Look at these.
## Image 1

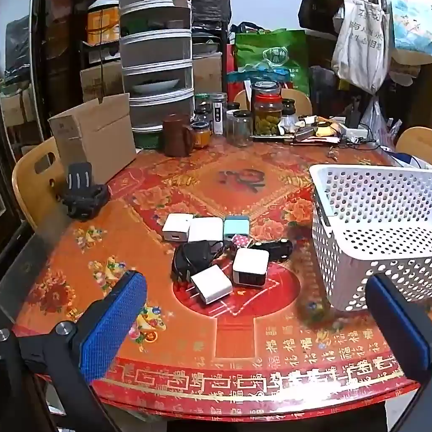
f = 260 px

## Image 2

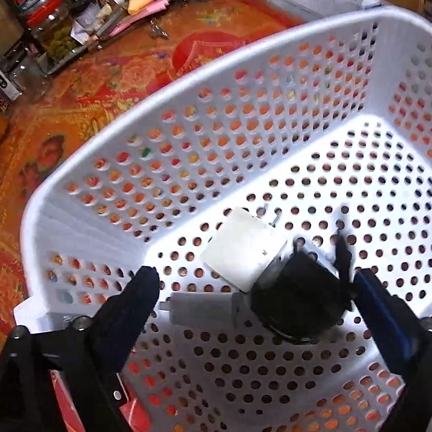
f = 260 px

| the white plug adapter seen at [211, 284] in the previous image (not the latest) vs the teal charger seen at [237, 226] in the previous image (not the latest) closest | the white plug adapter |
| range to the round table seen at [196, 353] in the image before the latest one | 26.4cm |
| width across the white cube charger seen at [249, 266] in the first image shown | 4.8cm |
